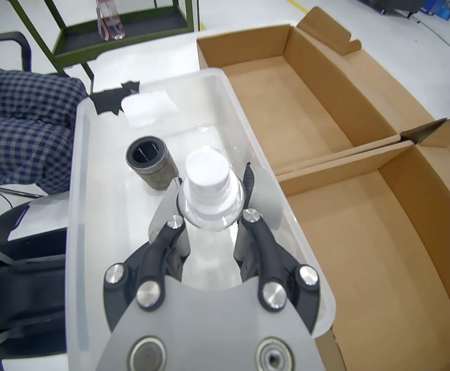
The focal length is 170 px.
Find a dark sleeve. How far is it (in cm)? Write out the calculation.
Position in the image: (151, 166)
Opposite edges: (139, 175), (167, 147)
Size in the image = √((167 − 139)² + (175 − 147)²) = 40 px
Actual size ≈ 4.9 cm
Distance = focal length × actual size / size in the image = 170 × 4.9 / 40 = 20.8 cm
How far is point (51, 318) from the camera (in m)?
0.410
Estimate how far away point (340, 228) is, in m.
0.226
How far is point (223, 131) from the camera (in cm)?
29.1
